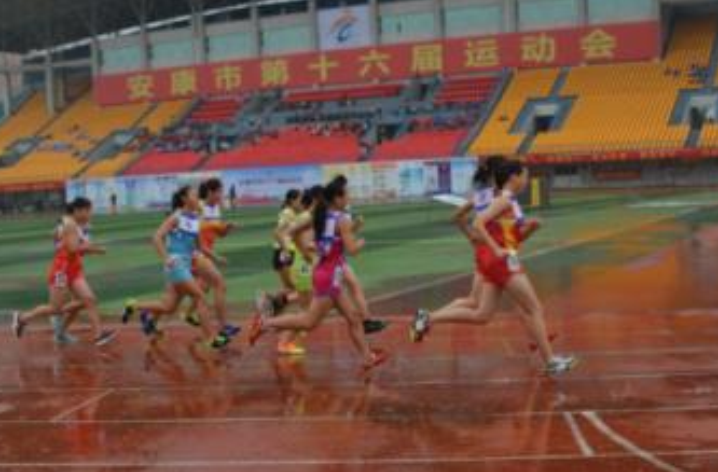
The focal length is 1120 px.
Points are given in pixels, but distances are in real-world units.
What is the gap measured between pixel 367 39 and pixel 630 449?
188 ft

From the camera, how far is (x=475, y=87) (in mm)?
59528

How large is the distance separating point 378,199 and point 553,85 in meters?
12.5

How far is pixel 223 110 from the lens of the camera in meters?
64.7

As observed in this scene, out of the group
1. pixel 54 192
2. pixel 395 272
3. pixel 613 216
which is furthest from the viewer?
pixel 54 192

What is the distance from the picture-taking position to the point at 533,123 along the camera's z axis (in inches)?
2155

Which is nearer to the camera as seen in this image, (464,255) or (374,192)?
(464,255)

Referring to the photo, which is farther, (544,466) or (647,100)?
(647,100)

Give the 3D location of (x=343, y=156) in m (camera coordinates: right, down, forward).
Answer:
(-0.75, -3.90, 55.48)

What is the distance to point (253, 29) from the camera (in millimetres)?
65822

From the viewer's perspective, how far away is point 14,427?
27.6ft

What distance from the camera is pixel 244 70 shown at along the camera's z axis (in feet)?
216

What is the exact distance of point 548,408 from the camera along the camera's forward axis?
8.19 meters

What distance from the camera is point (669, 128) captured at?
5151 centimetres

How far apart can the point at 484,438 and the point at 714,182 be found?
47162mm

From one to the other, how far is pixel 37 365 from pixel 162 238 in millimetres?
1867

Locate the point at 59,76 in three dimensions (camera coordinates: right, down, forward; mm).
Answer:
(-19646, -10413, 74009)

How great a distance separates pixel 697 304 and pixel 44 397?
311 inches

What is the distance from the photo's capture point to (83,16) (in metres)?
68.6

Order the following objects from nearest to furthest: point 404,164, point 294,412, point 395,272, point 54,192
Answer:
point 294,412 → point 395,272 → point 404,164 → point 54,192

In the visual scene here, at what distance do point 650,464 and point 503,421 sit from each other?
1465mm

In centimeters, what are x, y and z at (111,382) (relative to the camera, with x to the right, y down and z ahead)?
(-228, 135, 1019)

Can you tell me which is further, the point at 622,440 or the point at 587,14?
the point at 587,14
